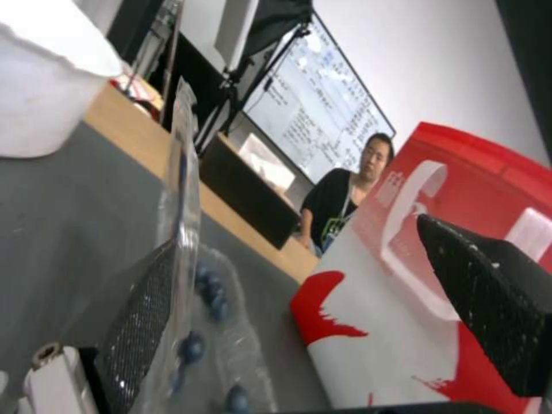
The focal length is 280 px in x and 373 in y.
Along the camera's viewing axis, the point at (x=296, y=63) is 2.431 m out.
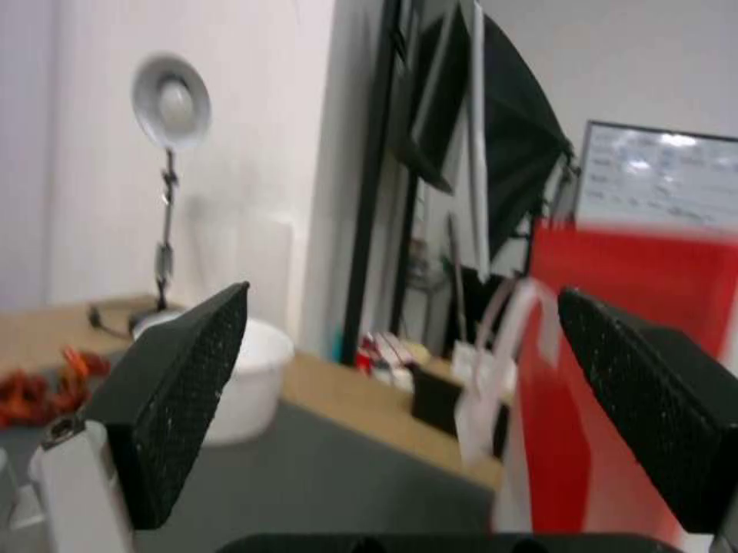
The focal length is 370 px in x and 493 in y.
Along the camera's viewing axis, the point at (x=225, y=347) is 0.102 m out.
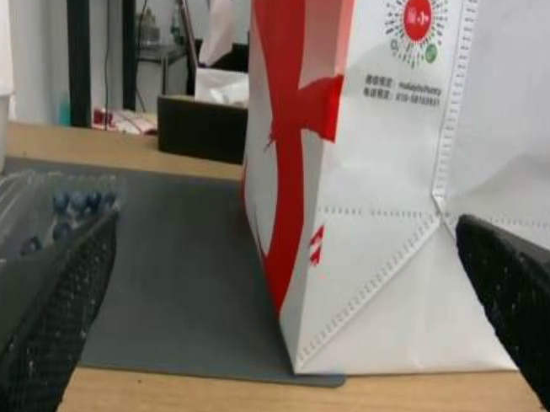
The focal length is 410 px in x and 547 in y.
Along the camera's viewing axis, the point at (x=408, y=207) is 0.280 m out.
